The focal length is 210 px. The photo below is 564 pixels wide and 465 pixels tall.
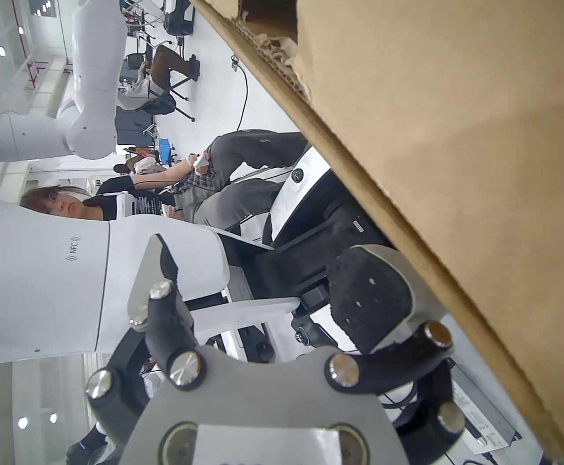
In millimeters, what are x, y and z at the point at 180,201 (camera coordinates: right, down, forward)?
(-479, -127, 1046)

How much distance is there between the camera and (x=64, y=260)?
0.263 m

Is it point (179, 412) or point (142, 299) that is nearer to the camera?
point (179, 412)

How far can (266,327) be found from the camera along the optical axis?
1.729 m

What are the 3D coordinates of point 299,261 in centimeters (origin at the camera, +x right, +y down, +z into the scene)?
(7.6, 11.7, 69.1)

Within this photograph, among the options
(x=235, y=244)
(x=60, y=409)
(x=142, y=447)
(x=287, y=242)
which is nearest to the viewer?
(x=142, y=447)

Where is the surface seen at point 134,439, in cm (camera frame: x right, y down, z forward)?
(-3.4, 5.2, 4.6)

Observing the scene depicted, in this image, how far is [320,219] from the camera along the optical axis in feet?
2.446

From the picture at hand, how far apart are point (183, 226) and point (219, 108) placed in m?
2.138

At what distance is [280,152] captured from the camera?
2.982ft

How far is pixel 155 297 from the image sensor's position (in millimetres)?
80

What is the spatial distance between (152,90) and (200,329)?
3.240 metres

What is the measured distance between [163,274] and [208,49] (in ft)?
9.756

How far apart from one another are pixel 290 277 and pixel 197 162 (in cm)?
61.7

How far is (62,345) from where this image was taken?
10.23 inches

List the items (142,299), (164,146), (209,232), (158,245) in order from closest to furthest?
(142,299) < (158,245) < (209,232) < (164,146)

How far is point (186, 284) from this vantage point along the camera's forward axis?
339 mm

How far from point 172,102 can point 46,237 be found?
10.863 feet

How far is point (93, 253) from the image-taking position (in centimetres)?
28.7

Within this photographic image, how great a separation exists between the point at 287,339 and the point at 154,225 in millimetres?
1503

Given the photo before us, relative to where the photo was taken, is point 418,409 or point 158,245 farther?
point 158,245

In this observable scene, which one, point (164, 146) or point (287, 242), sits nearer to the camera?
point (287, 242)

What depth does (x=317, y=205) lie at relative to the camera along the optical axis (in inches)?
27.65
